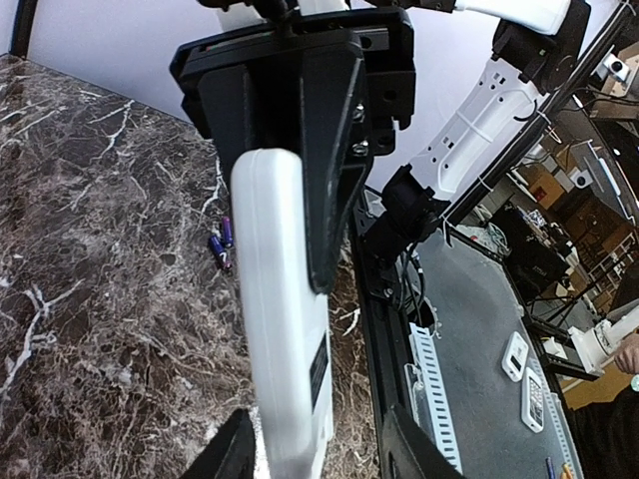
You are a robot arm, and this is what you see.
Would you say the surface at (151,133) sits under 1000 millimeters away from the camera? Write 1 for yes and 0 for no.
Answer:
1
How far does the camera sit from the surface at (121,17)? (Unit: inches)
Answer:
approx. 17.5 inches
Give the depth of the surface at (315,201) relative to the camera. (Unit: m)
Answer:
approx. 0.100 meters
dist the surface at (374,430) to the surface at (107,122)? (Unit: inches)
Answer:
approx. 20.7 inches
